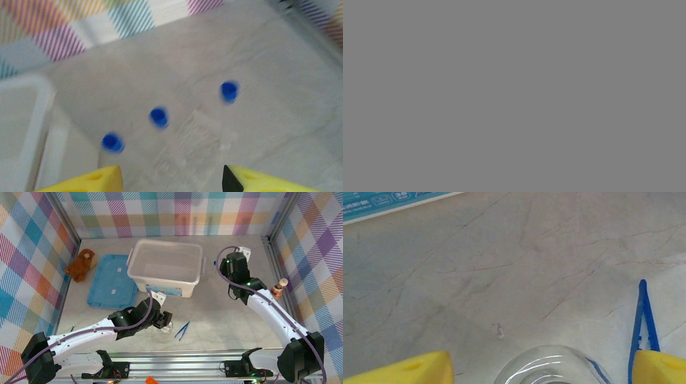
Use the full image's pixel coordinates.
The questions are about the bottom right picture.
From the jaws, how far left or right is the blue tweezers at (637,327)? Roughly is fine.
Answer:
8 centimetres right
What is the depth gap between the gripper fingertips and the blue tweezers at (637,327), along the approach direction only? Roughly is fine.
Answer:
11 centimetres
